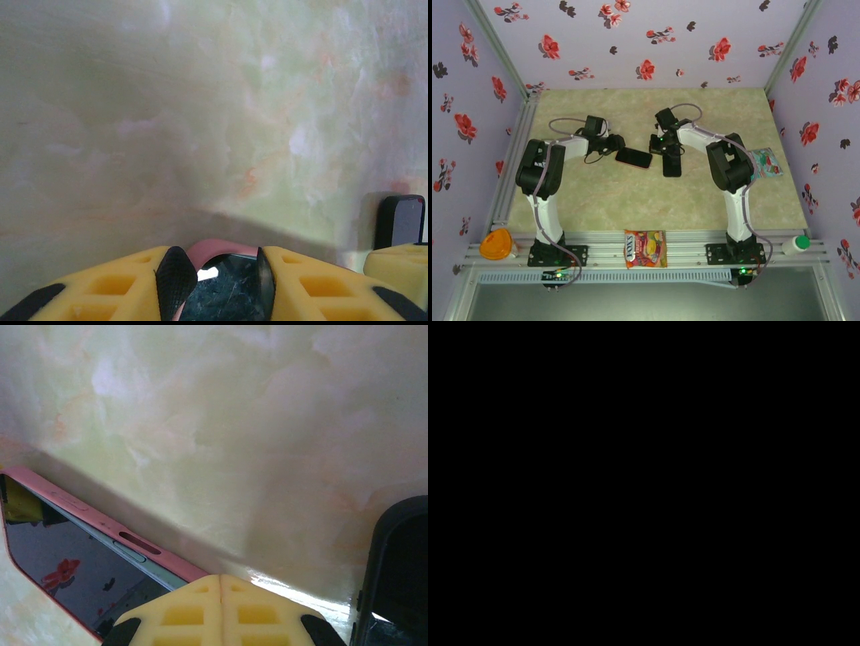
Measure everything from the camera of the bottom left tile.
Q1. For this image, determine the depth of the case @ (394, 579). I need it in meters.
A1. roughly 0.070 m

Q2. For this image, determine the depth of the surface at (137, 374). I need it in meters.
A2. roughly 0.104 m

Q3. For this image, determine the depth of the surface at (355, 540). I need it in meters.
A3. roughly 0.083 m

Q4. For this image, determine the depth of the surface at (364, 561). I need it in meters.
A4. roughly 0.083 m

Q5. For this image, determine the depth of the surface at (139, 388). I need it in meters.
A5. roughly 0.106 m

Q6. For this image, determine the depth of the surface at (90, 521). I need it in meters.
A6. roughly 0.118 m

